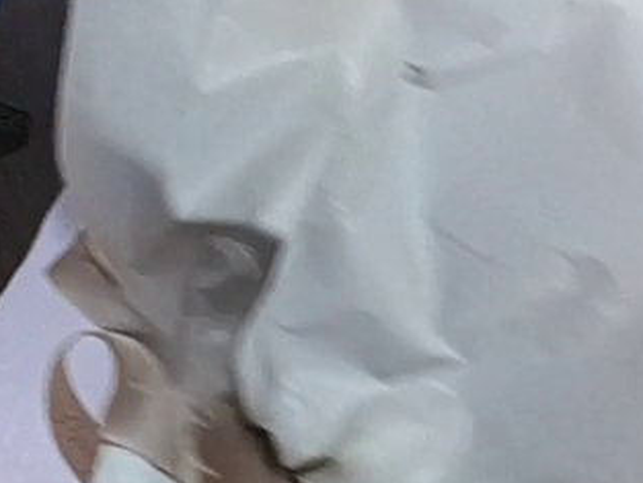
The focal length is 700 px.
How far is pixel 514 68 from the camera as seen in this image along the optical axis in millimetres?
155

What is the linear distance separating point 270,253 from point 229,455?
0.079 meters

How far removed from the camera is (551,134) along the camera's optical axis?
0.150 meters

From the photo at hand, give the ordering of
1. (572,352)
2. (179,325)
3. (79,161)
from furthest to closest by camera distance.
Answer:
1. (79,161)
2. (179,325)
3. (572,352)

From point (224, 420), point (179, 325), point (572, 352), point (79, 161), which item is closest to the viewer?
point (572, 352)

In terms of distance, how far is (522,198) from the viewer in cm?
14.7

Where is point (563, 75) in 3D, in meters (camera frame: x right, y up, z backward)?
(0.056, 0.039, -0.153)

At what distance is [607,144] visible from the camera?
0.484 feet

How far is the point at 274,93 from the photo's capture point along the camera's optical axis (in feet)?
0.738

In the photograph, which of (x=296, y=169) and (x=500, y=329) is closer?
(x=500, y=329)

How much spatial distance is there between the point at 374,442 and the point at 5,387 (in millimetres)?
260

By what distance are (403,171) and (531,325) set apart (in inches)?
1.75

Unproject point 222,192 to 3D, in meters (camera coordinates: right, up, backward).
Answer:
(-0.032, 0.016, -0.228)

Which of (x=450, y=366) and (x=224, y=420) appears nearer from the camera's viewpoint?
(x=450, y=366)

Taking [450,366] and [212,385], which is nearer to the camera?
[450,366]

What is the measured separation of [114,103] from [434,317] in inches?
6.26

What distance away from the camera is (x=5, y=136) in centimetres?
26.8

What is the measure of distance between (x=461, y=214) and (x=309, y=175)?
6.8 cm

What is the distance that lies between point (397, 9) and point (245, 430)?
11.1cm

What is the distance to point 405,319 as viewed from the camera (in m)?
0.143

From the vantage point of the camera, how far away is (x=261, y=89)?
227 millimetres

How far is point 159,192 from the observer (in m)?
0.236

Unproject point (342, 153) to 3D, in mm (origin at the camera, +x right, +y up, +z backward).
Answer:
(5, 23, -178)
